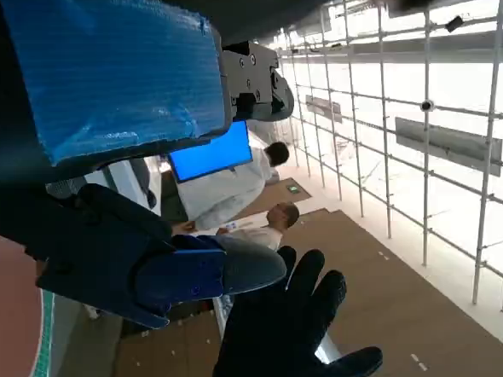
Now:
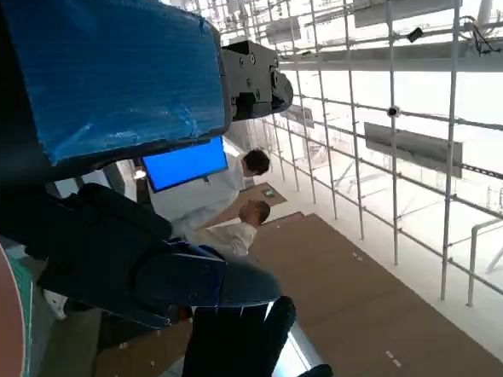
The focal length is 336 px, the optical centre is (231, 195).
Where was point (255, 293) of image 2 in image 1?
moved
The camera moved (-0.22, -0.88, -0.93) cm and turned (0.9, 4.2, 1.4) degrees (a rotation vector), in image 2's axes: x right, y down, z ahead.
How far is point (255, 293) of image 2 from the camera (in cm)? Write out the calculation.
In image 1: it moved, so can't triangulate
Estimated depth: about 9.1 cm
